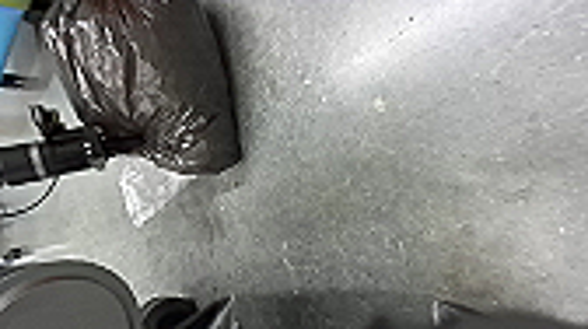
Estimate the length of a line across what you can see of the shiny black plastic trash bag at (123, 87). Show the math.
Physical size ≈ 22.8 cm
Edge pixels: (68, 87), (225, 87)
Size in the image = 225 - 68 = 157 px
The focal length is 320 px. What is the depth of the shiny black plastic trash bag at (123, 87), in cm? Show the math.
Distance from the camera = focal length × physical size / size in the image = 320 × 22.8 / 157 = 46.5 cm
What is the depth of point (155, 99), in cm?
45.9
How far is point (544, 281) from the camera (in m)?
0.311
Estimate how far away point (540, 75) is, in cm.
30.0
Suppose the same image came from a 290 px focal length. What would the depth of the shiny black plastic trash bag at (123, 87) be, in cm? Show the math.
Distance from the camera = focal length × physical size / size in the image = 290 × 22.8 / 157 = 42.1 cm
